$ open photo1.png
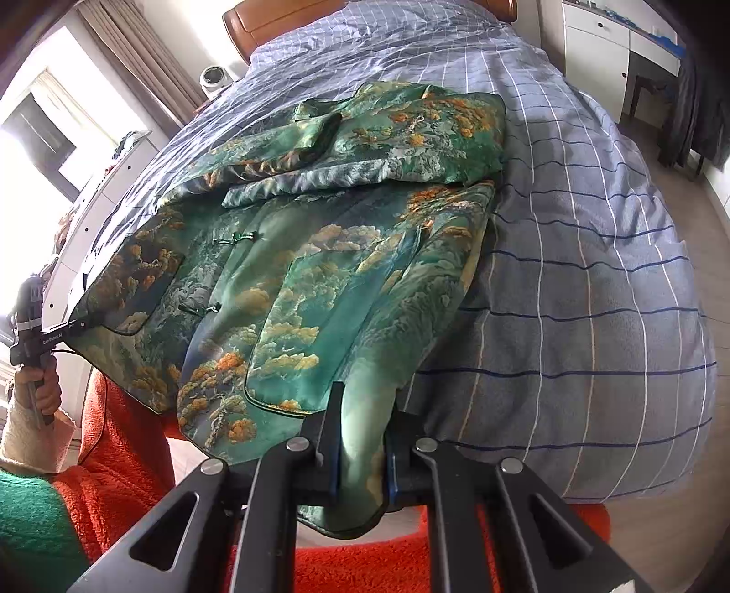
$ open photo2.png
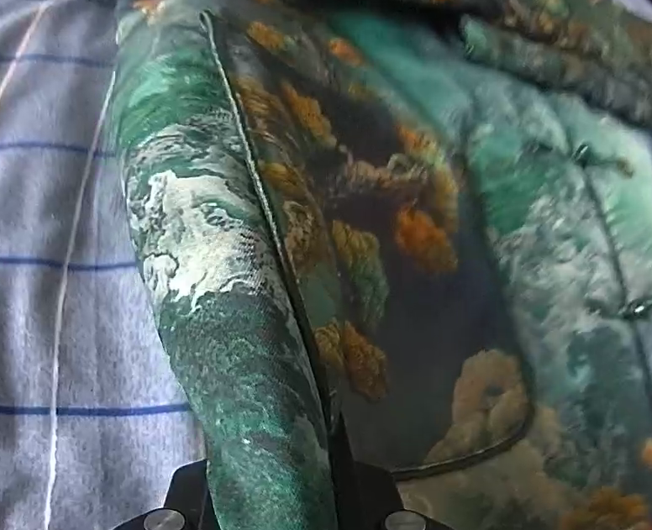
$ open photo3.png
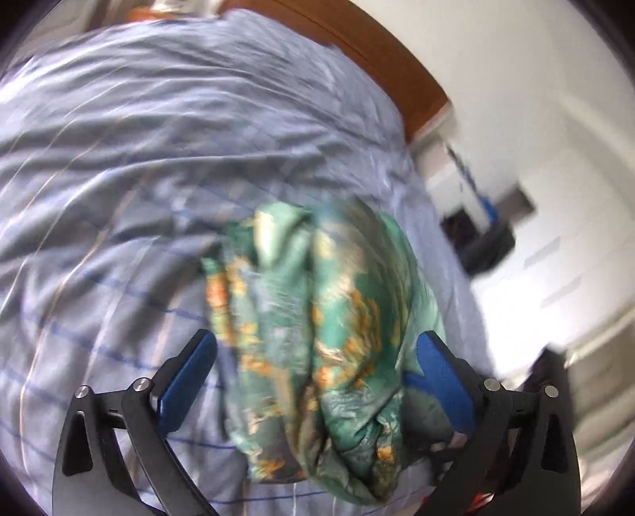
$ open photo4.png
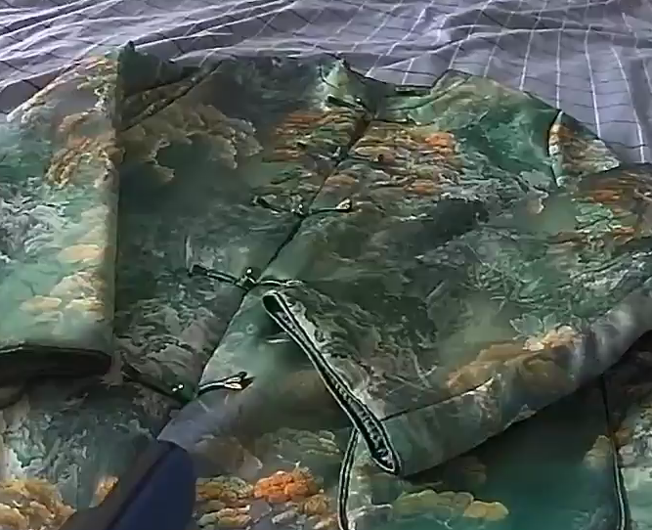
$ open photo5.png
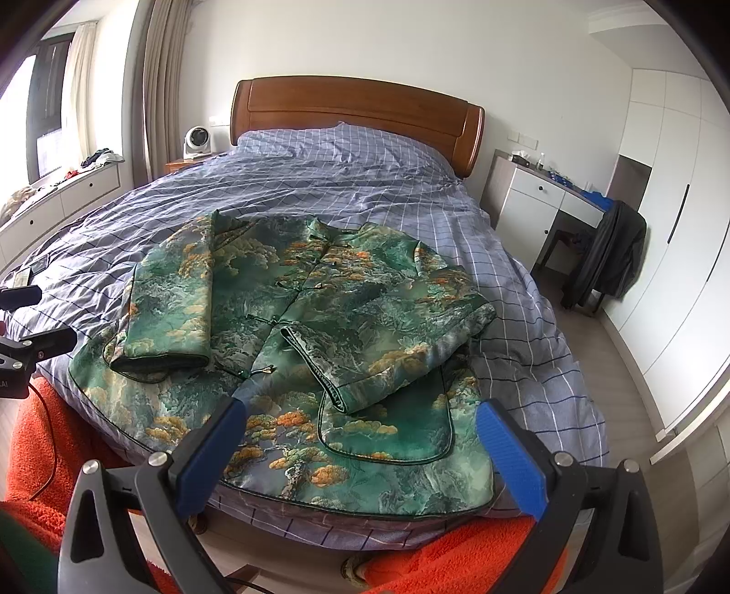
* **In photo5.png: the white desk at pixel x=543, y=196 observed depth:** 152 centimetres
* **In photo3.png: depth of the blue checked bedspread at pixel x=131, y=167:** 19 centimetres
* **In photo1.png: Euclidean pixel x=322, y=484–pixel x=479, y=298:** 17 centimetres
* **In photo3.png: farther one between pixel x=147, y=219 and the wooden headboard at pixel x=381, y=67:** The wooden headboard at pixel x=381, y=67
